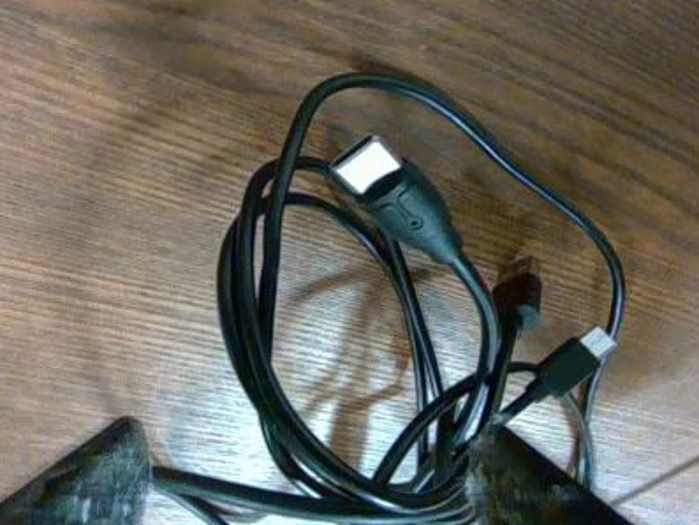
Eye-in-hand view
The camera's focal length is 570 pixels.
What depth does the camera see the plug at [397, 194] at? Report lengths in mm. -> About 128 millimetres
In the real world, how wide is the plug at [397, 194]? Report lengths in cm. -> About 1.6 centimetres
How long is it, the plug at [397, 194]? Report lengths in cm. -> About 3.7 centimetres
